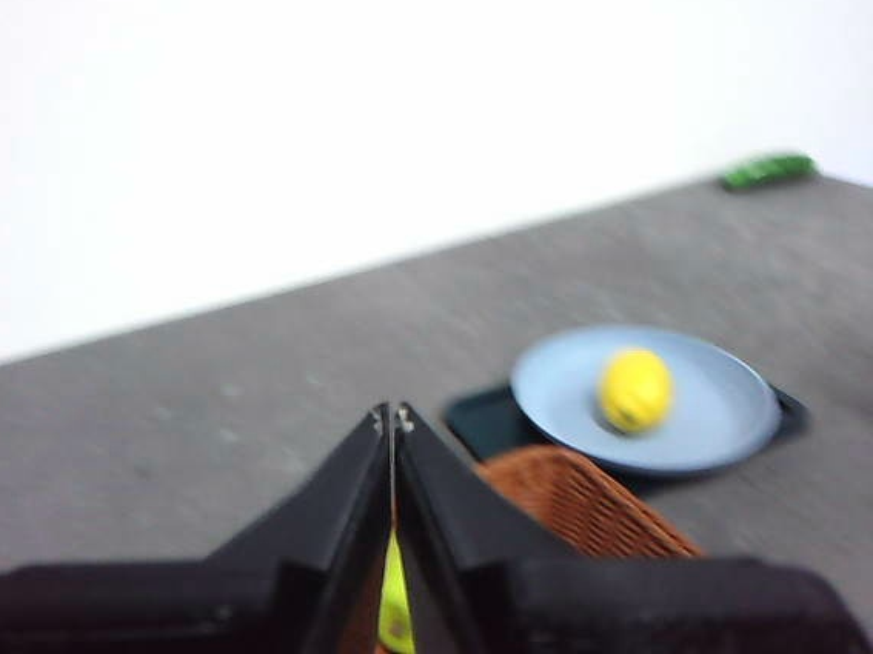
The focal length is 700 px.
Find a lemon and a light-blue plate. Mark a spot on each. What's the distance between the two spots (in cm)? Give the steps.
Lemon: at (635, 385), depth ≈ 55.5 cm
Light-blue plate: at (724, 419), depth ≈ 57.3 cm
Difference across the image ≈ 8.4 cm
Depth difference = 57.3 - 55.5 = 1.8 cm
Distance = √(difference across the image² + depth difference²) = √(8.4² + 1.8²) = 8.6 cm
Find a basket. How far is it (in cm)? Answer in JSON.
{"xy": [553, 483], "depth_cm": 46.8}
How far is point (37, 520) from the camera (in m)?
0.53
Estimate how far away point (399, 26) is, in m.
0.80
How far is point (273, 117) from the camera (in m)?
0.78
